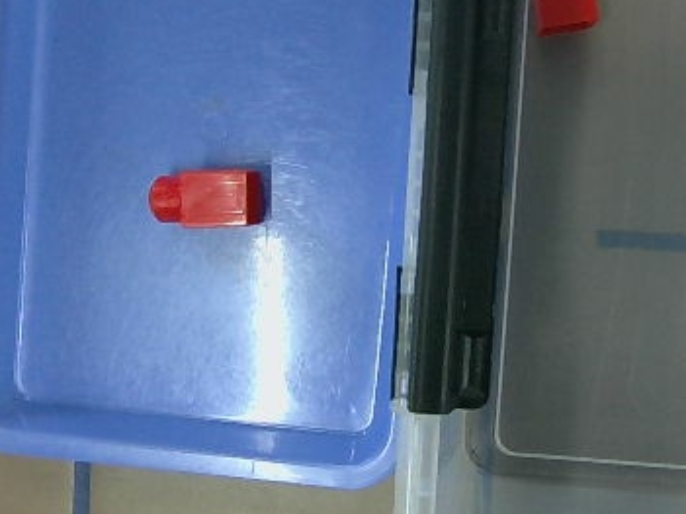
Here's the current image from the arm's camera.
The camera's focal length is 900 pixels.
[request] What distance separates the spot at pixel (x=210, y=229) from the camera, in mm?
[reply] ~535 millimetres
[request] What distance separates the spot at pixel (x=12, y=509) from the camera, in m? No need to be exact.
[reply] ~0.57 metres
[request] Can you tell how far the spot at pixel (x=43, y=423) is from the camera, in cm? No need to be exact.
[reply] ~54 centimetres
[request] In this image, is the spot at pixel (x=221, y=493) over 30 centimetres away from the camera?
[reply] yes
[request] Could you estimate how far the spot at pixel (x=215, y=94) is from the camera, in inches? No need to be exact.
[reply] ~21 inches
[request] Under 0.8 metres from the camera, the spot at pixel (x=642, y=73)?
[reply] yes
